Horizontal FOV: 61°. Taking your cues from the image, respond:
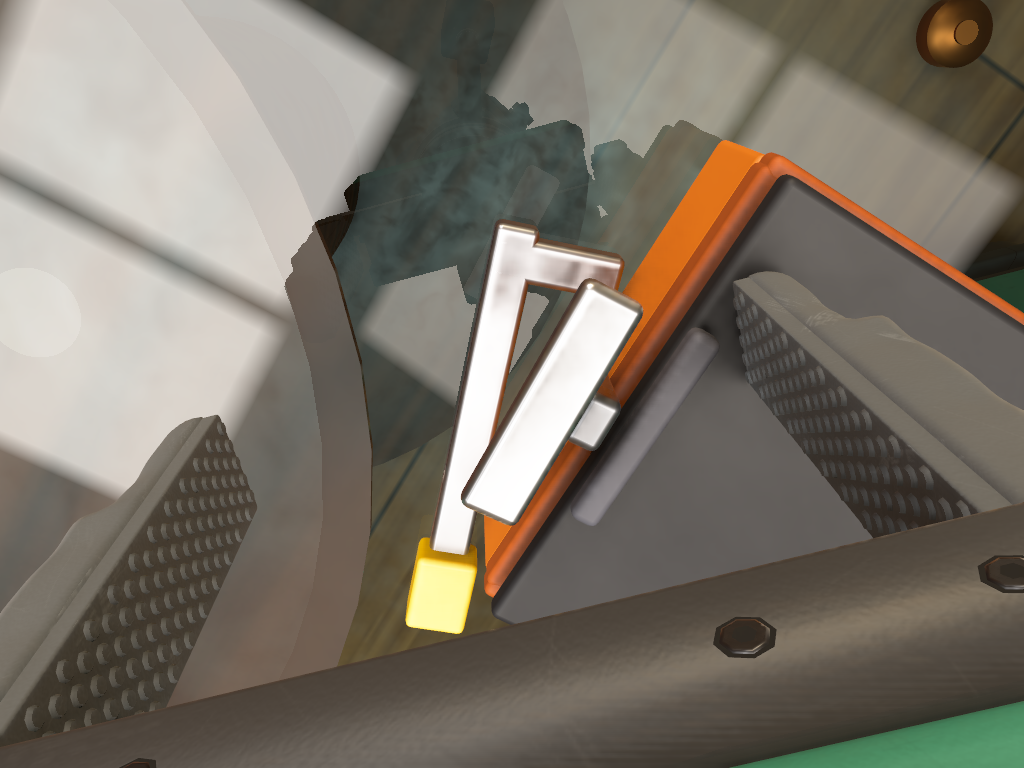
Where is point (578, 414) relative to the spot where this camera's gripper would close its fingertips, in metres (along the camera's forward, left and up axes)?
(-0.021, -0.018, -0.003)

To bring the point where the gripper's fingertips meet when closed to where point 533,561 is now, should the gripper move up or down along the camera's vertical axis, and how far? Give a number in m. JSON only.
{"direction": "down", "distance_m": 0.038}

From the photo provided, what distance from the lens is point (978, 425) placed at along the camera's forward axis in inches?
4.10

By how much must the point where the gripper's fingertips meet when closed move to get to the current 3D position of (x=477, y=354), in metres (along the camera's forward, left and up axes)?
(0.051, 0.004, 0.011)

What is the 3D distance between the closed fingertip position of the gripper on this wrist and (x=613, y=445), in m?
0.029

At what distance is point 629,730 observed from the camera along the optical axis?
61 mm

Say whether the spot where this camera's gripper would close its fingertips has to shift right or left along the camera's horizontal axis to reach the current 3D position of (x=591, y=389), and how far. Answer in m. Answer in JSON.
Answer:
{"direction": "right", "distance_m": 0.021}

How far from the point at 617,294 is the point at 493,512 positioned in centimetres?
5.0

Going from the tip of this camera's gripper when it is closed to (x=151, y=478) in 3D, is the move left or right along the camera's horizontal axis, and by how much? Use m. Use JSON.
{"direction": "left", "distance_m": 0.060}

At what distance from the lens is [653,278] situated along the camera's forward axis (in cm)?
21.6

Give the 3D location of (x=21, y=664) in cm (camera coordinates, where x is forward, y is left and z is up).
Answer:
(11.0, 6.2, -3.6)

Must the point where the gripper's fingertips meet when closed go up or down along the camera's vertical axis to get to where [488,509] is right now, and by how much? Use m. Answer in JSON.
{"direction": "down", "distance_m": 0.022}

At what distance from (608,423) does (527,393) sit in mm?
19

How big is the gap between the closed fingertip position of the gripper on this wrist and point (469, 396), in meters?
0.056

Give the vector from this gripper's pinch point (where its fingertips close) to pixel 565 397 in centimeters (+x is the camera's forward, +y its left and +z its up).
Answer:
(-2.3, -1.6, 0.1)

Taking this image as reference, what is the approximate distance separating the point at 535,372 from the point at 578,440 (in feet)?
0.063

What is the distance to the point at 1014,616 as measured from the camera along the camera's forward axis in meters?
0.062

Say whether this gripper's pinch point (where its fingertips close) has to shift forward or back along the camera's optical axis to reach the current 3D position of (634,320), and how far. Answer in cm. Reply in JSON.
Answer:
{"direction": "back", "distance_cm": 2.7}

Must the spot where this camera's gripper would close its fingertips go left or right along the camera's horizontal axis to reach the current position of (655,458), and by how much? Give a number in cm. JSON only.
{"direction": "right", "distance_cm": 3.8}

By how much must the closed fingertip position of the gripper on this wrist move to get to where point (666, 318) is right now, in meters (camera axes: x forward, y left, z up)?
(0.009, -0.040, 0.018)
